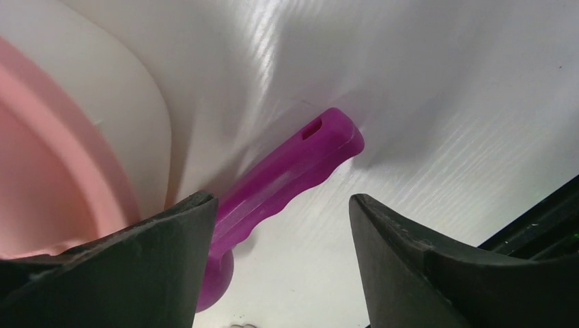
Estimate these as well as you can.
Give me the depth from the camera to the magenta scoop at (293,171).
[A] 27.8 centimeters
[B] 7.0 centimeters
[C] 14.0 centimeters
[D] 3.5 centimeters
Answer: C
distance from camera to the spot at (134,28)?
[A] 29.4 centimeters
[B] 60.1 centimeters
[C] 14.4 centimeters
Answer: C
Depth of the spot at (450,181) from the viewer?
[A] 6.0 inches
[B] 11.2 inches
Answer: A
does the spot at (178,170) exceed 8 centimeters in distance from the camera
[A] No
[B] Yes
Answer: B
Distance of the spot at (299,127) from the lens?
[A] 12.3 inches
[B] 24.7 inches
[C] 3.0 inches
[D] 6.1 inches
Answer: D
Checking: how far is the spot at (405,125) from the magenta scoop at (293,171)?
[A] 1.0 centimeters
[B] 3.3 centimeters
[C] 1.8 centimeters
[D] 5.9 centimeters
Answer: D
